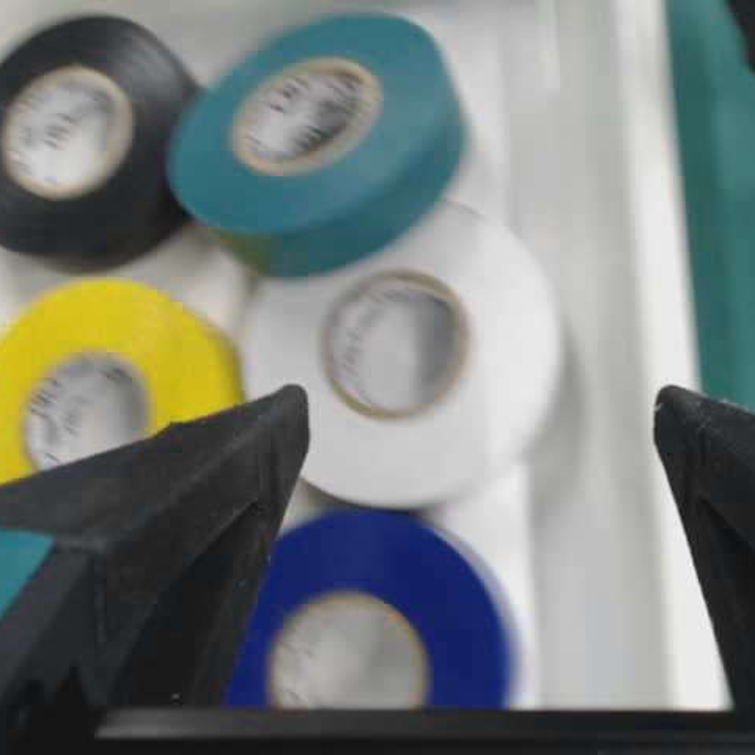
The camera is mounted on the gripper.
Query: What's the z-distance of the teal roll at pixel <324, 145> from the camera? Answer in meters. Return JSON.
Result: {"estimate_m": 0.233}
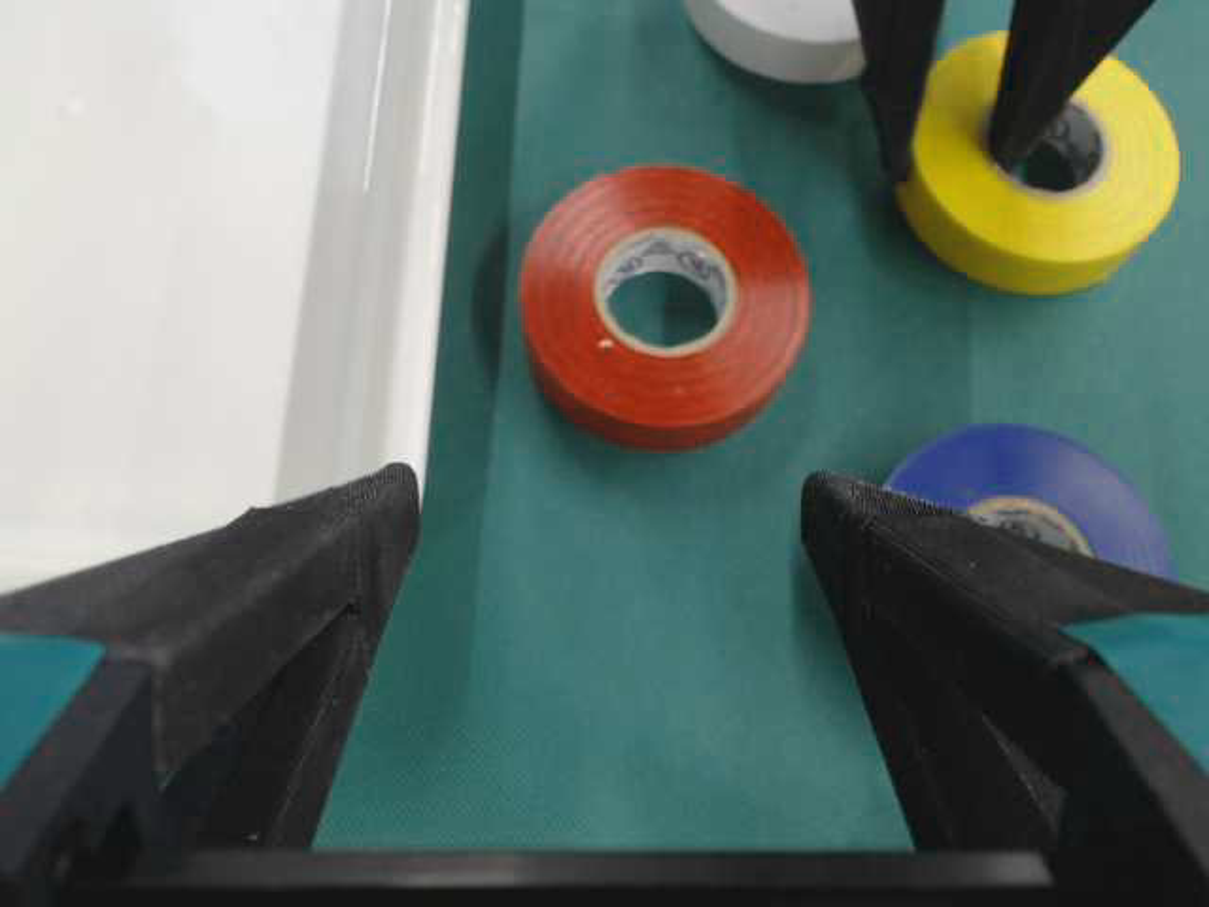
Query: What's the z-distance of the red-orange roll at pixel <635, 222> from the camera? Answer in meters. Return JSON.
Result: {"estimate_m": 0.314}
